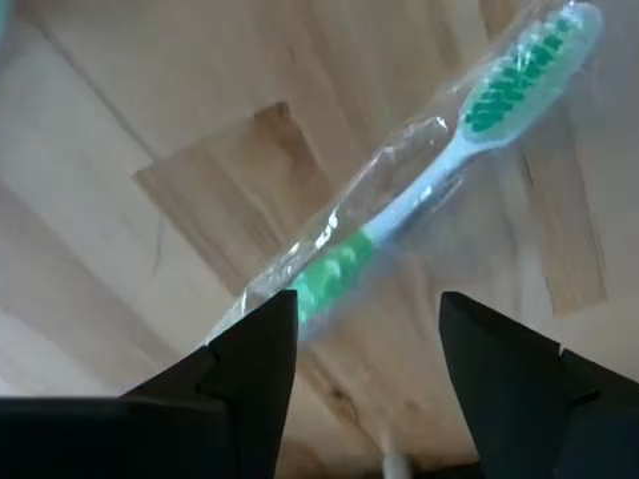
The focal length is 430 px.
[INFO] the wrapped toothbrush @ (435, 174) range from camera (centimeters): 10.4
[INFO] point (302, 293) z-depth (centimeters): 12.9
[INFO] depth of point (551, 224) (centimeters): 11.2
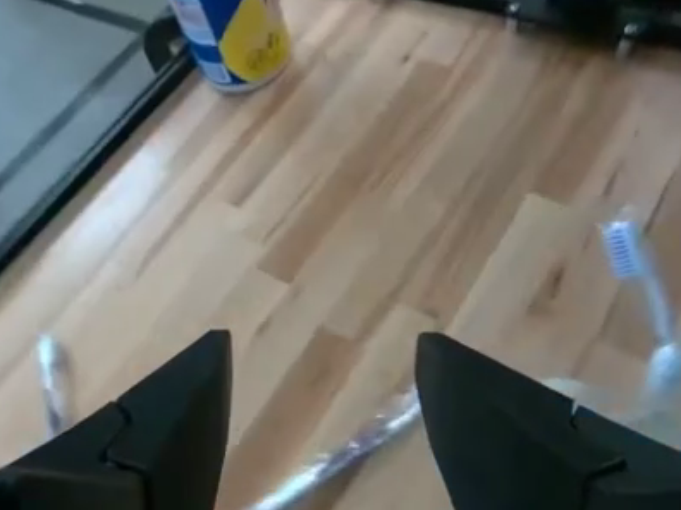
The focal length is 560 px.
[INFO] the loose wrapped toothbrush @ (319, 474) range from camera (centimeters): 39.1
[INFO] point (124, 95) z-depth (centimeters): 196.3
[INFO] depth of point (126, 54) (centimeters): 209.8
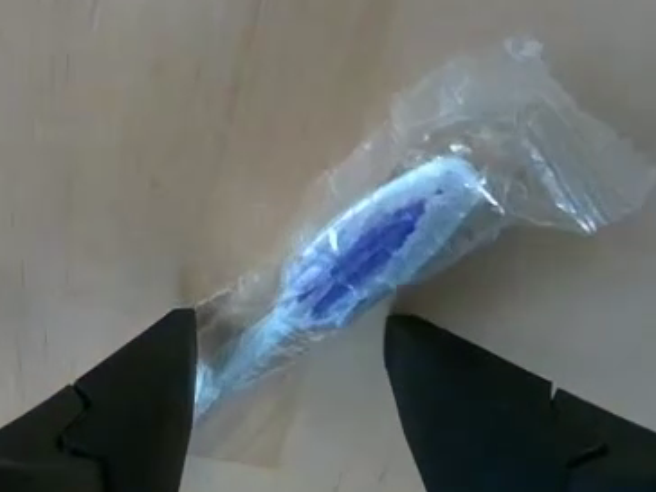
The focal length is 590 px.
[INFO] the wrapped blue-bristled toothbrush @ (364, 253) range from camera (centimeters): 9.4
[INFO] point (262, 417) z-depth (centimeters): 11.5
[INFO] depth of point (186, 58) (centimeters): 8.2
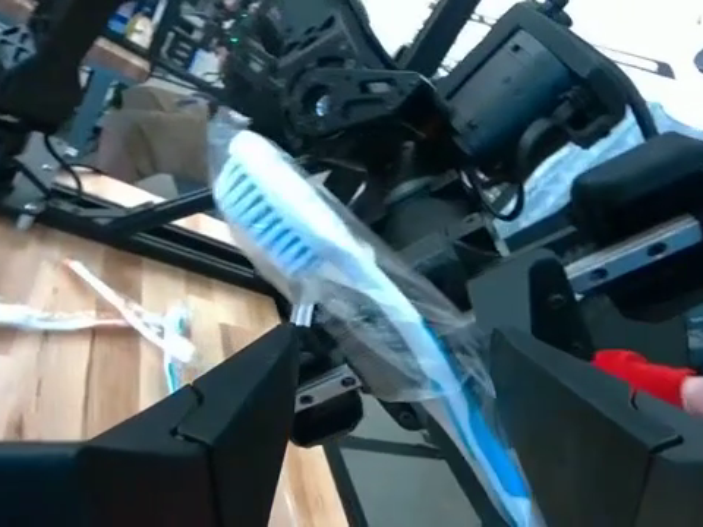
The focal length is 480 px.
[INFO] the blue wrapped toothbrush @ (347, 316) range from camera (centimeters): 10.1
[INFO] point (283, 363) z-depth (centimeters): 8.9
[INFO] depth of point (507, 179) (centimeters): 22.5
